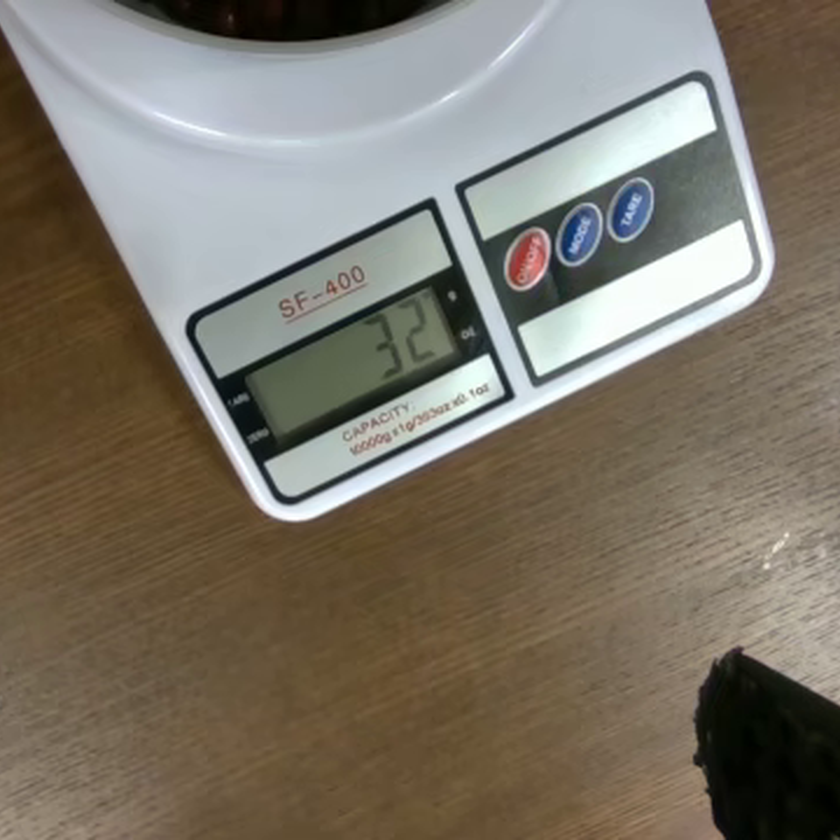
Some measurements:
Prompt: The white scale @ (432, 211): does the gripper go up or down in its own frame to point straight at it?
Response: up

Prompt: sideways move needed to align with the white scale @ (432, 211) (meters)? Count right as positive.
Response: +0.019

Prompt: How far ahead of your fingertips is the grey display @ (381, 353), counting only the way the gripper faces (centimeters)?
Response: 10.8

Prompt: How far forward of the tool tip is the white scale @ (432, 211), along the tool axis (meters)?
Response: 0.116

